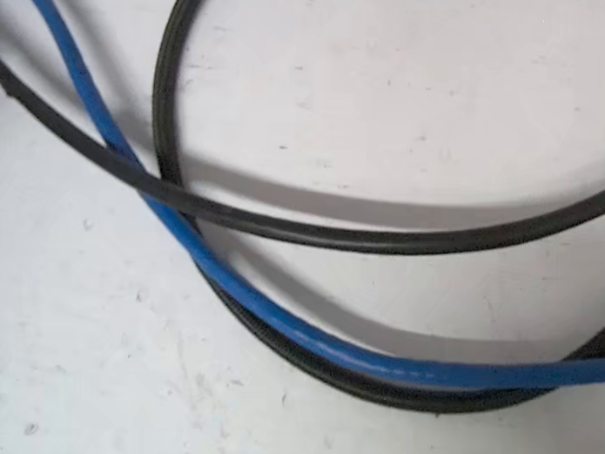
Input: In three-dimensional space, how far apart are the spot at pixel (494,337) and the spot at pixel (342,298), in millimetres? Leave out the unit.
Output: 47
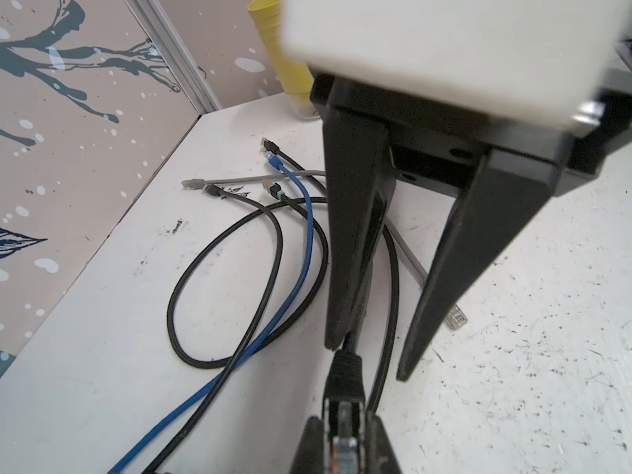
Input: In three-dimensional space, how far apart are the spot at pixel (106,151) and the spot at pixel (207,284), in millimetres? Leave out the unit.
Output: 384
